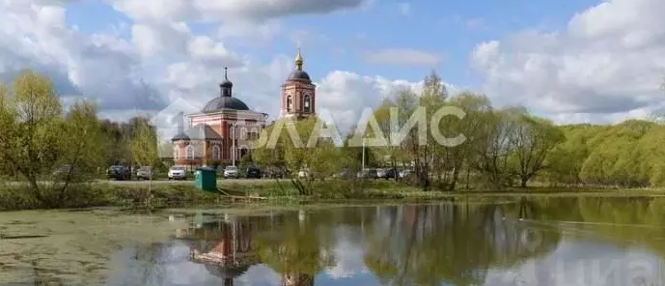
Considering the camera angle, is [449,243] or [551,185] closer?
[449,243]

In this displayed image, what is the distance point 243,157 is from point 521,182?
2793 centimetres

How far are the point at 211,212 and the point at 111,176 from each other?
873 inches

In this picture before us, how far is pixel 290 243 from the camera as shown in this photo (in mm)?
20708

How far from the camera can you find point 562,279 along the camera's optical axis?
14959 millimetres

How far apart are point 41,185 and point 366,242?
19821 mm

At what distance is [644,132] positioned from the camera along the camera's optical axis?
68.8 m

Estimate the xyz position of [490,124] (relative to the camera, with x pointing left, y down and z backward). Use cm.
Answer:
(-1329, -159, -5620)

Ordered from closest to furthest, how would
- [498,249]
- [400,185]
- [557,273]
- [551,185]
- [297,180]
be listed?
[557,273] → [498,249] → [297,180] → [400,185] → [551,185]

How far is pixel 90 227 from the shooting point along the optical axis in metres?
23.6

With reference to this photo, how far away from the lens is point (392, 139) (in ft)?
172

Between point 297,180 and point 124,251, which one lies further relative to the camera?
point 297,180

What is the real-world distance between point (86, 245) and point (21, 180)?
16.6 m

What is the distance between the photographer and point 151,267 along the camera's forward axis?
15.6 meters

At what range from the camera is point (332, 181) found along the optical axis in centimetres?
4339

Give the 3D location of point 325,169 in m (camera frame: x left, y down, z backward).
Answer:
(0.45, 1.69, -42.27)

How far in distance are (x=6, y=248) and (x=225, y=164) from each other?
57482 millimetres

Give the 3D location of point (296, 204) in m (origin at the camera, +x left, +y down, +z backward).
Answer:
(2.07, 3.53, -38.14)

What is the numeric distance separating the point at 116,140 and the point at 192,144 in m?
8.54

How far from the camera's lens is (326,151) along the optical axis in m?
42.3

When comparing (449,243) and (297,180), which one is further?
(297,180)

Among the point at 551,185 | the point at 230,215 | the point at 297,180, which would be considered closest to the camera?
the point at 230,215

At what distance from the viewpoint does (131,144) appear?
194 feet
